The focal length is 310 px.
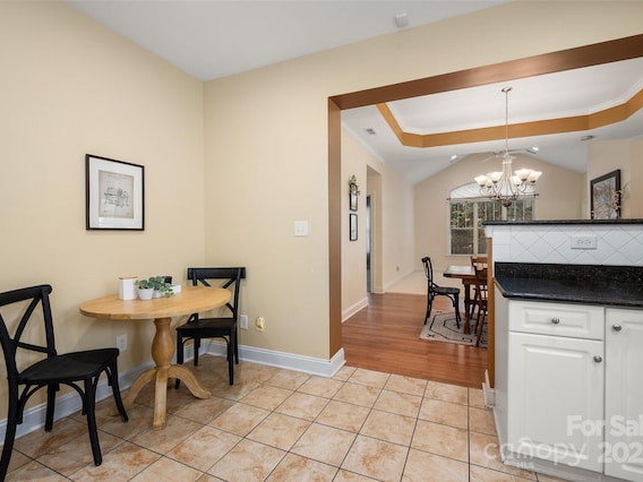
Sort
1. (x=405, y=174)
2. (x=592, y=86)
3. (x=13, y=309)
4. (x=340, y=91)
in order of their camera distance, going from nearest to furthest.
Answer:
(x=13, y=309), (x=340, y=91), (x=592, y=86), (x=405, y=174)

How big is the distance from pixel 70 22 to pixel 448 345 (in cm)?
411

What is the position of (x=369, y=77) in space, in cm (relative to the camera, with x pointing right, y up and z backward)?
(37, 126, -238)

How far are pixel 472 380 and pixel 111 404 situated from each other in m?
2.70

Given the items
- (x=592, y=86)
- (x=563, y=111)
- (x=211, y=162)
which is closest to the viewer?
(x=211, y=162)

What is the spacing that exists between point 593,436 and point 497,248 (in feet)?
3.43

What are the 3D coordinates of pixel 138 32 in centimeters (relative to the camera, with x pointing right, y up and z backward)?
(-135, 155, -229)

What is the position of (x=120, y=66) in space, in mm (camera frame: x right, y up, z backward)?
(-1513, 1318, -2332)

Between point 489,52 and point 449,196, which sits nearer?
point 489,52

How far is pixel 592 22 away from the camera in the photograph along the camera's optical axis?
1820mm

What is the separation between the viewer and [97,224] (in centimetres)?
218

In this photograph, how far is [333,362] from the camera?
2622 mm

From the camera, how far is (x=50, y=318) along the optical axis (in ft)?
6.01

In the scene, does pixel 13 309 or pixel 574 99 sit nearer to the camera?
pixel 13 309

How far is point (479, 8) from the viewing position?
2.04 meters

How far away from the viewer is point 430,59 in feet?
7.18

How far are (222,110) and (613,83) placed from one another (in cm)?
434

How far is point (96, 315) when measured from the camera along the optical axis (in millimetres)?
1744

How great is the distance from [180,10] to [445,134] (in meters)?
4.34

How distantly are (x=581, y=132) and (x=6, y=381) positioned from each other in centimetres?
671

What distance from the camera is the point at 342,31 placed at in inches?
90.0

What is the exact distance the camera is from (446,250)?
9.20 meters
